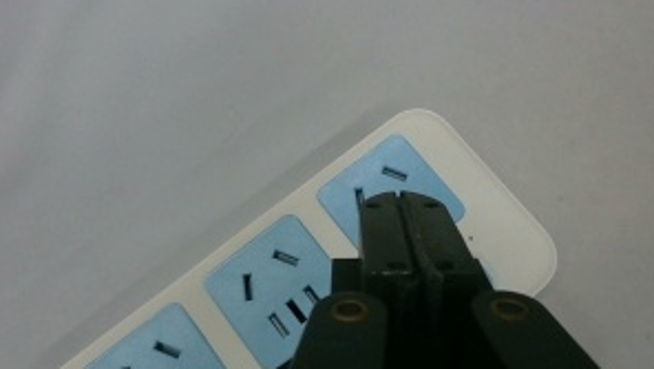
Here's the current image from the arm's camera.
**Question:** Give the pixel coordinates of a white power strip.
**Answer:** [467, 175]

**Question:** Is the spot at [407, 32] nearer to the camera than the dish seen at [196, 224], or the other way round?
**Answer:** I can't spot any dish.

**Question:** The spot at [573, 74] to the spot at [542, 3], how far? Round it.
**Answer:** Around 3 cm.

